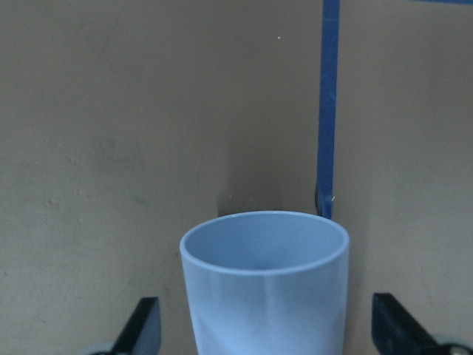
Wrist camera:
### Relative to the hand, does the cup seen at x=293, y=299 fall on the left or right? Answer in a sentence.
In this image, the cup seen at x=293, y=299 sits on the gripper's right.

